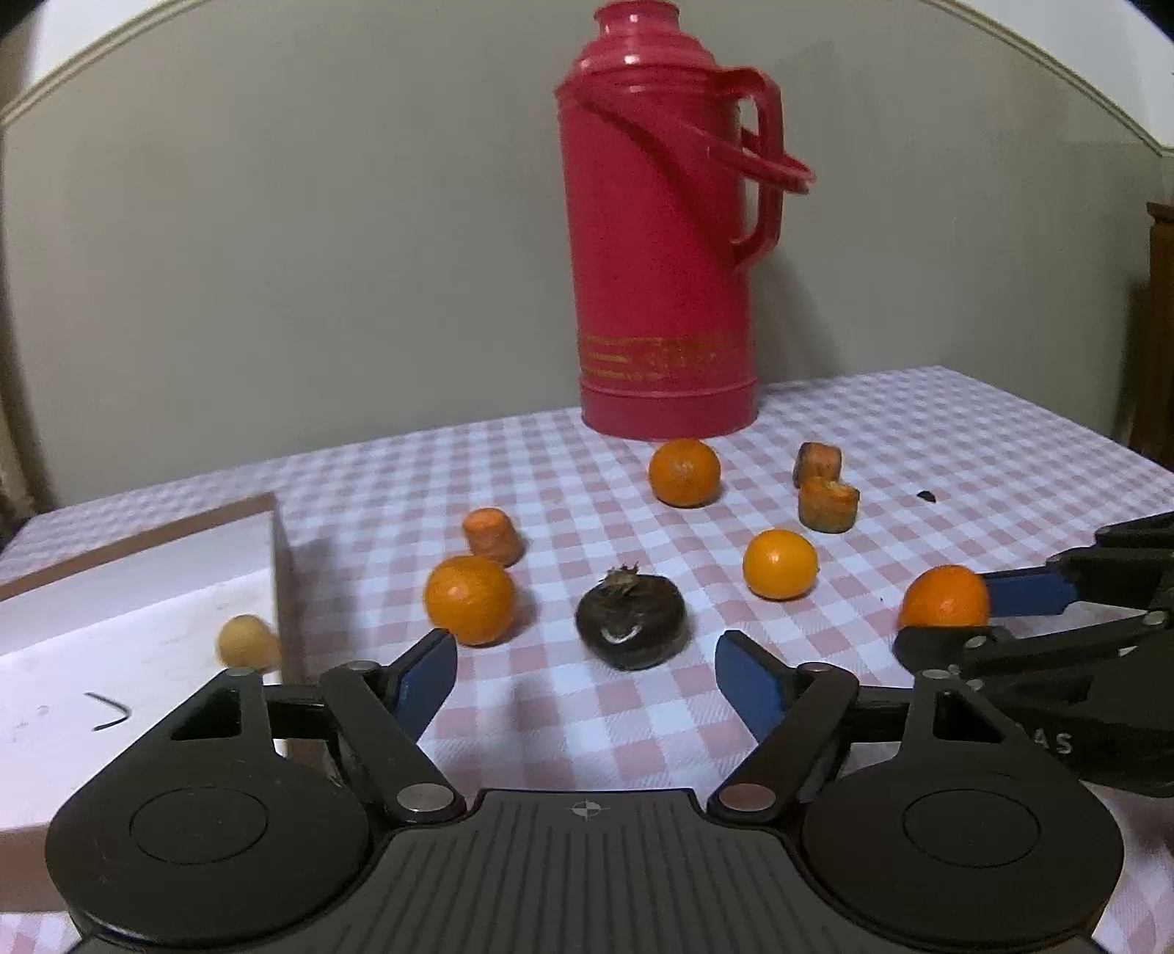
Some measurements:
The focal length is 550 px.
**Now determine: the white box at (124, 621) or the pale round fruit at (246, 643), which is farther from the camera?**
The white box.

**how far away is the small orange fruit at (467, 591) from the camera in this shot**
Around 212 millimeters.

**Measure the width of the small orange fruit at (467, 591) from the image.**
Around 37 millimeters.

